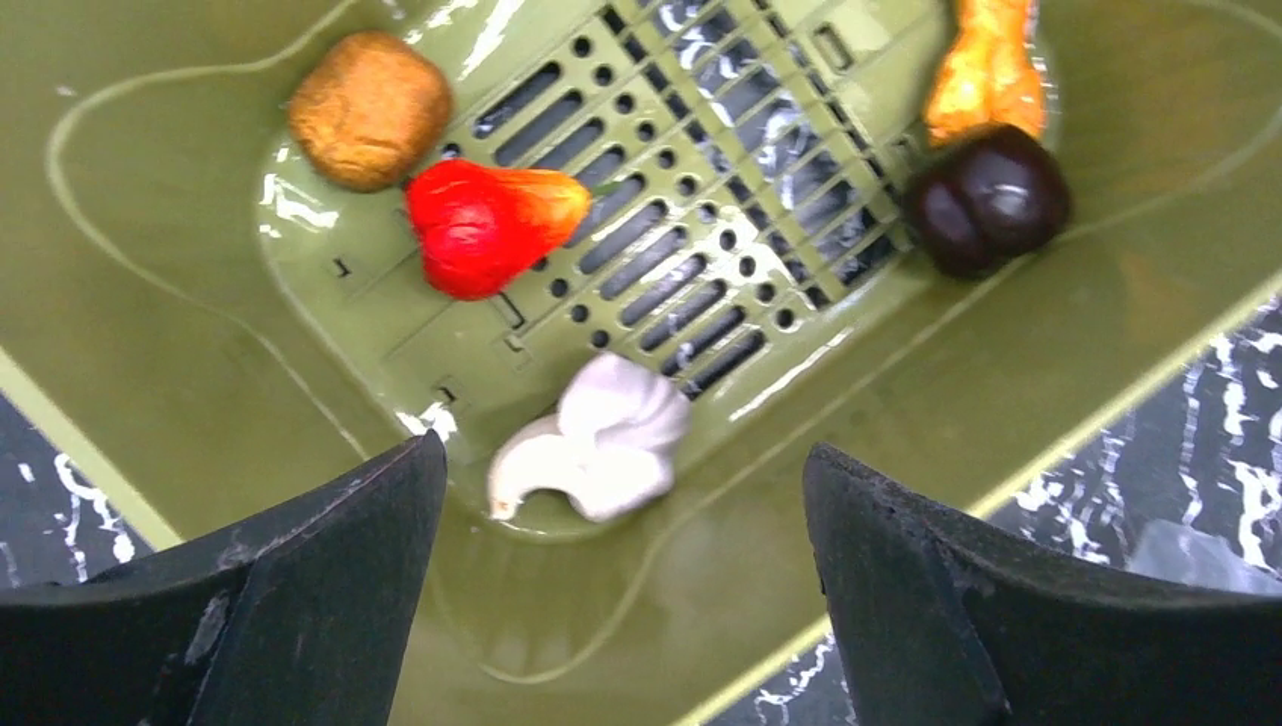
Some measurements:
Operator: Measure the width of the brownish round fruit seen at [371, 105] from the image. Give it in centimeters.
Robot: About 6.2 cm across.
